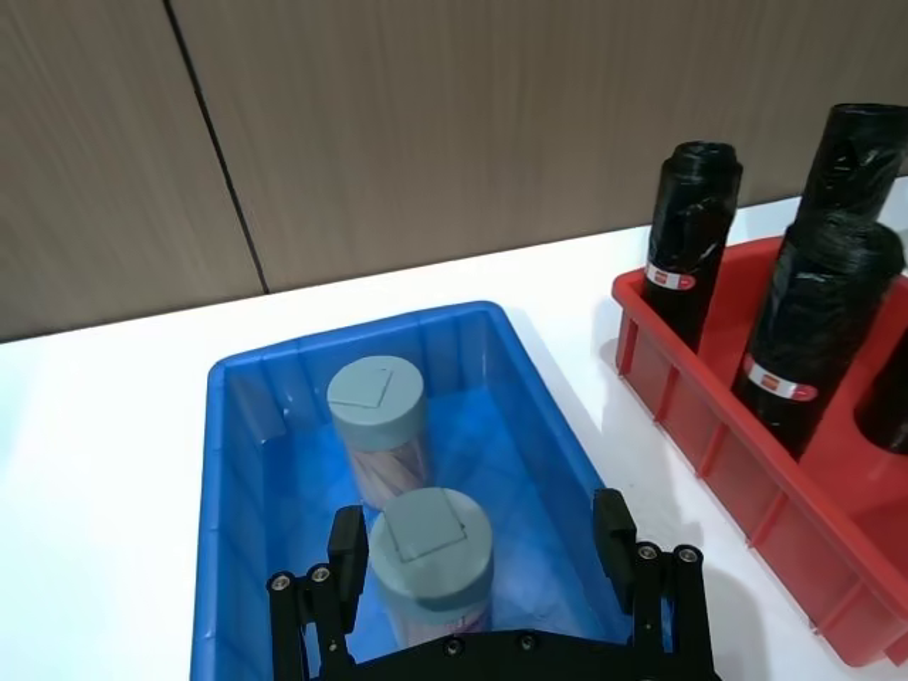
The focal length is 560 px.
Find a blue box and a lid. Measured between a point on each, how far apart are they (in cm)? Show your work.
Blue box: pixel (278, 478), depth ≈ 34.1 cm
Lid: pixel (376, 396), depth ≈ 27.7 cm
Gap in the image plane ≈ 9.0 cm
Depth gap = 34.1 - 27.7 = 6.4 cm
Straight-line distance = √(gap in the image plane² + depth gap²) = √(9.0² + 6.4²) = 11.0 cm
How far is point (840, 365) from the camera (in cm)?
24.5
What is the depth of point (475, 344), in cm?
36.7
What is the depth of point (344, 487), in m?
0.34
